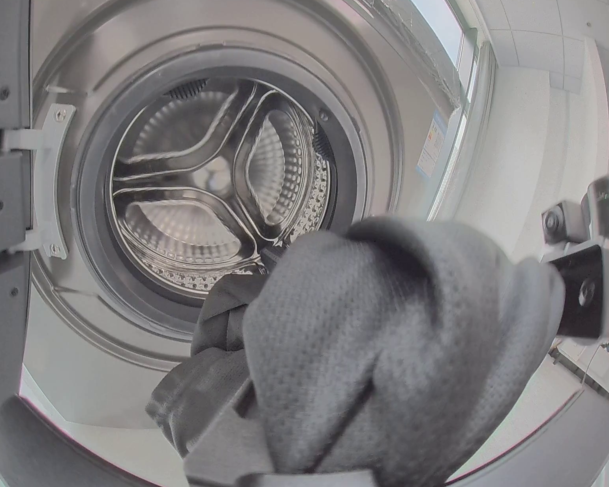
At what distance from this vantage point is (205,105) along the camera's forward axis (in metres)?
0.353

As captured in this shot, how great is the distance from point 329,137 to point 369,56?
0.364 ft

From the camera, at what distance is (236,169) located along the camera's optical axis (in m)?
0.434

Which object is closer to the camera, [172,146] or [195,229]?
[172,146]

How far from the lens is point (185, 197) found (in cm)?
40.8

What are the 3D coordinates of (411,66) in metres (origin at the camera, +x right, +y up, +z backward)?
(0.151, 0.241, -0.205)

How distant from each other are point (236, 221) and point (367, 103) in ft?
1.303

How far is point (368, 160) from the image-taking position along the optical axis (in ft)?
0.813

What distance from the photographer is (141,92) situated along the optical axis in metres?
0.104

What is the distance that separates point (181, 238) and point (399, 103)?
0.499 m

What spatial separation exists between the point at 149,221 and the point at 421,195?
55.5 centimetres

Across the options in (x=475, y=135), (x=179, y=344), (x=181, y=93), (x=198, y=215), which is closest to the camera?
(x=181, y=93)

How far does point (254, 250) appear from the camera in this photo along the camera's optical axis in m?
0.567

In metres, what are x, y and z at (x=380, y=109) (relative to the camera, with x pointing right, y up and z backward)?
(0.098, 0.169, -0.222)

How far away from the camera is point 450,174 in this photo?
5.570ft

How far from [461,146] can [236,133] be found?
218.1cm

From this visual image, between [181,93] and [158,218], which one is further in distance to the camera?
[158,218]

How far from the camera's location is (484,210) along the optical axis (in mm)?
1694

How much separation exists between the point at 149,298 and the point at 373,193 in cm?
32.3

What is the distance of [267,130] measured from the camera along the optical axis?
1.454ft

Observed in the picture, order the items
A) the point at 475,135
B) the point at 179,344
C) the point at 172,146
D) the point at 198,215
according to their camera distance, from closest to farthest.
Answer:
the point at 179,344 < the point at 172,146 < the point at 198,215 < the point at 475,135

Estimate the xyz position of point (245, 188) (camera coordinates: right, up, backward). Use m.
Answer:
(-0.140, 0.131, -0.469)

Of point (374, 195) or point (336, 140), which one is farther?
point (374, 195)
